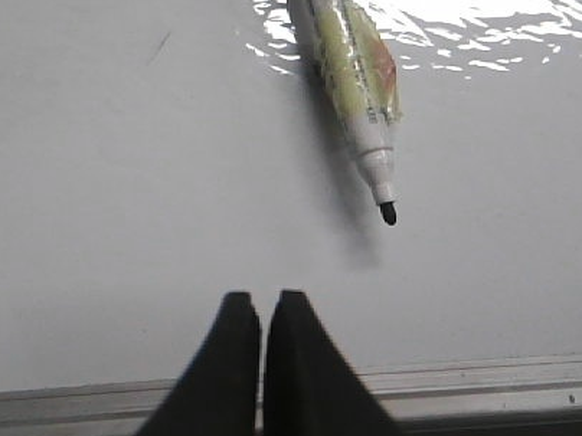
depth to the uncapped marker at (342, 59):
25.2 cm
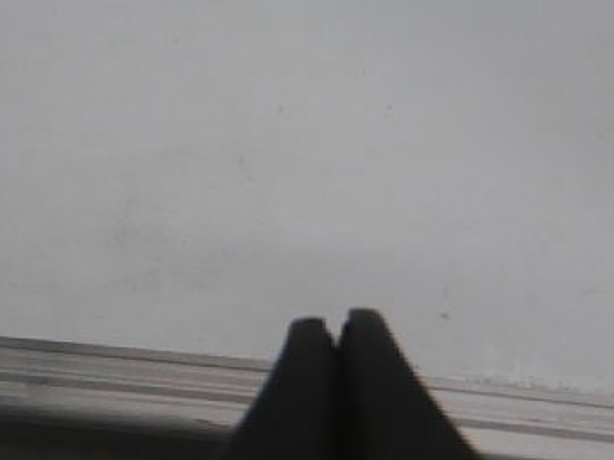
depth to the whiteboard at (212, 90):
26.1 cm
